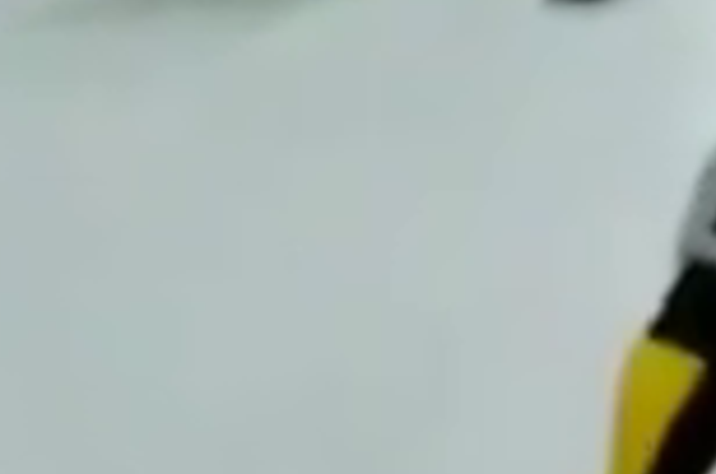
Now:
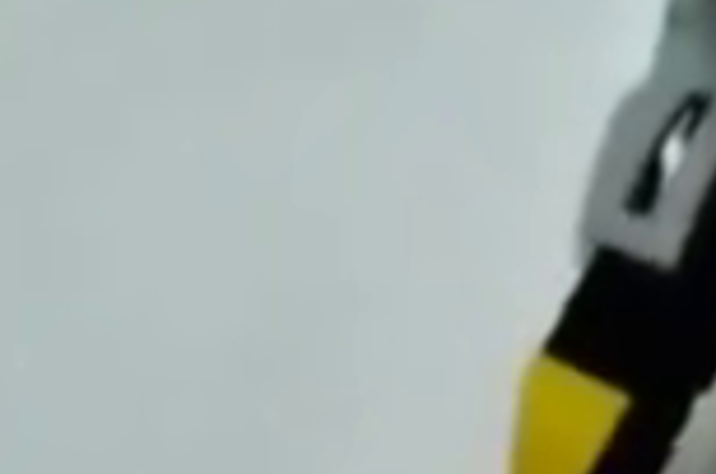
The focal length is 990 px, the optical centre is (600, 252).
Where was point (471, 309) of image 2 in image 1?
[592, 390]
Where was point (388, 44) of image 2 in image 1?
[500, 157]
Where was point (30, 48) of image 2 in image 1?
[172, 162]
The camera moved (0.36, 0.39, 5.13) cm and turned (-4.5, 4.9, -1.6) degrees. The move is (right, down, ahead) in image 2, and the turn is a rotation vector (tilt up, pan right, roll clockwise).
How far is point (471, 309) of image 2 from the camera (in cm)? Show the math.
In image 1: (592, 390)
Lens distortion: small
With the camera's turn undone = (592, 390) rotated by (4.5, -4.9, 1.6) degrees = (505, 310)
Shift in x = 505 − 471 = 34 px
Pixels from centre = 505 − 600 = -95 px
Depth = (focal length × move right − pixels from centre × move ahead) / shift = (990 × 0.36 − (-95) × 5.13) / 34 = (356.4 − (-487.35)) / 34 = 843.75 / 34 = 24.8 cm
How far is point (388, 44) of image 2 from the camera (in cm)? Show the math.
In image 1: (500, 157)
Lens distortion: too large to triangulate
Depth ≈ 38.4 cm
